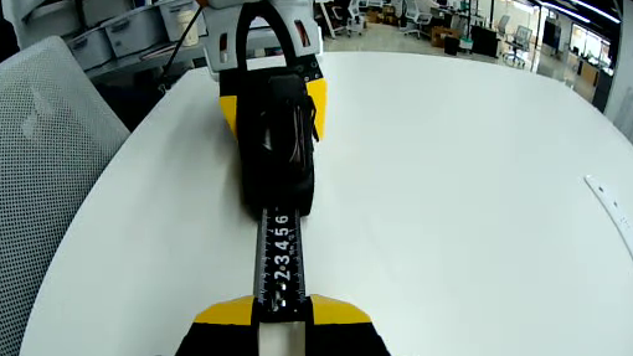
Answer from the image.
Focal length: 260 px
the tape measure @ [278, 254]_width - 2.4 centimeters
